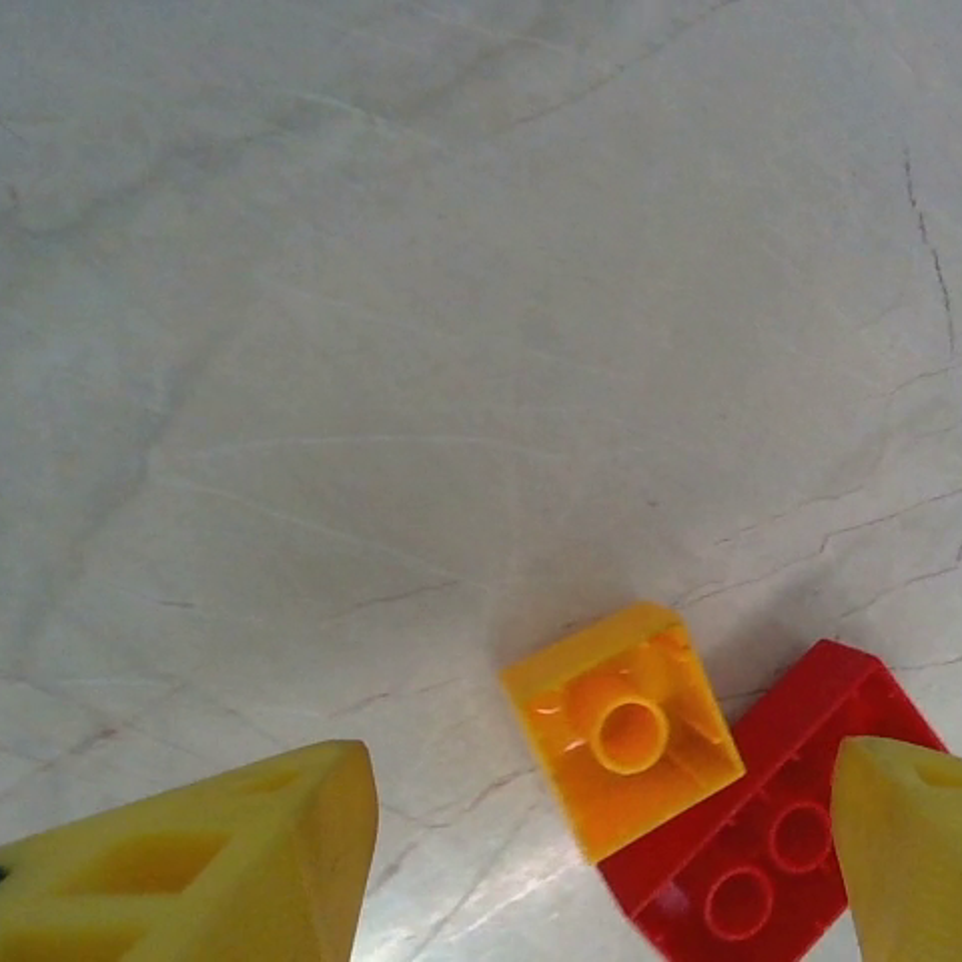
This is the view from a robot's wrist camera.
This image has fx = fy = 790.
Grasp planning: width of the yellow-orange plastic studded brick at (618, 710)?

Probably around 3.1 centimeters.

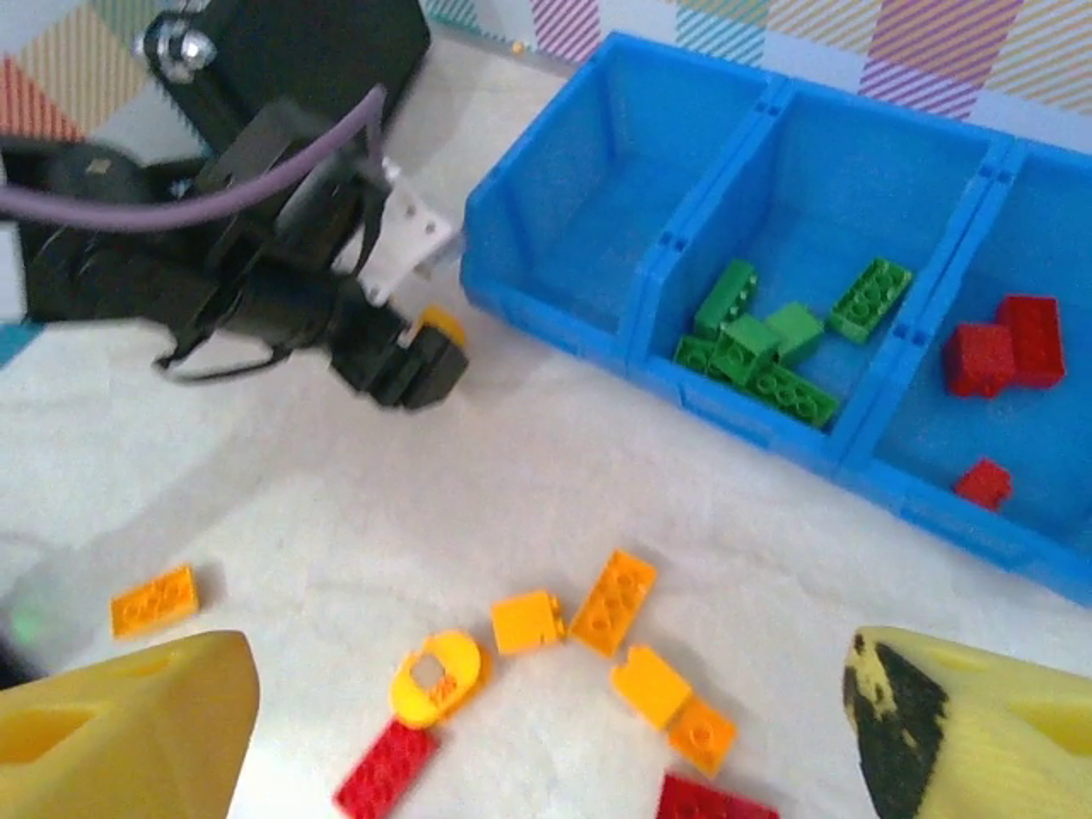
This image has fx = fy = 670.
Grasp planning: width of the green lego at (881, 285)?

Probably around 3.2 centimeters.

